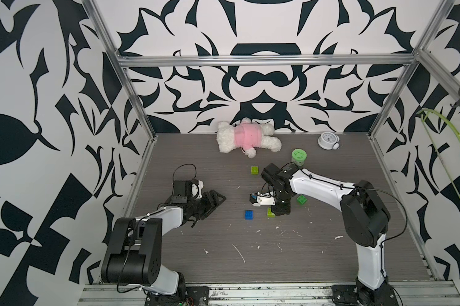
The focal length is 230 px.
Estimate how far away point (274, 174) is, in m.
0.767
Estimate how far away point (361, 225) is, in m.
0.511
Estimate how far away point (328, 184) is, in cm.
59.0
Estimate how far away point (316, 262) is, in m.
0.831
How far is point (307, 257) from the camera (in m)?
0.848
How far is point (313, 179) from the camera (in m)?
0.629
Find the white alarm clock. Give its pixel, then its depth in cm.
(327, 140), 115.9 cm
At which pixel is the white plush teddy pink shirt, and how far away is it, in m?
(248, 136), 1.096 m
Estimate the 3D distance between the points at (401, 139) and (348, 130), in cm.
27.5
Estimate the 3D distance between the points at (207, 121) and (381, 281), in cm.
97.4
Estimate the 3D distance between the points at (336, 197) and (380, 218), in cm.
10.7
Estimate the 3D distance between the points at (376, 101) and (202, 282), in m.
1.099
